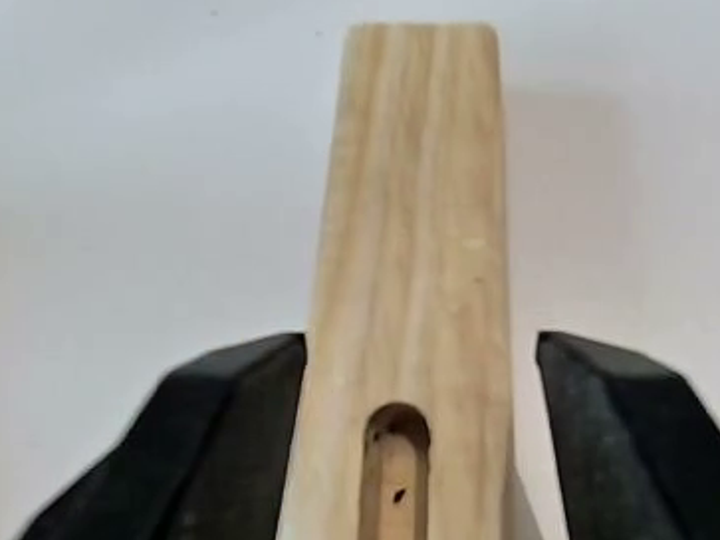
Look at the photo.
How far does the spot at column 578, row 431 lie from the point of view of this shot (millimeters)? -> 84 mm.
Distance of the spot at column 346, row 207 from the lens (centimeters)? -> 12.1 cm.
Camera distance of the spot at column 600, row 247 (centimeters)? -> 13.6 cm.
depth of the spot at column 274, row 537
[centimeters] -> 9.0 cm.
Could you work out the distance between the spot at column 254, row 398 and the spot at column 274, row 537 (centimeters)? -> 2.4 cm.
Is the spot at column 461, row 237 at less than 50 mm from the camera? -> No.
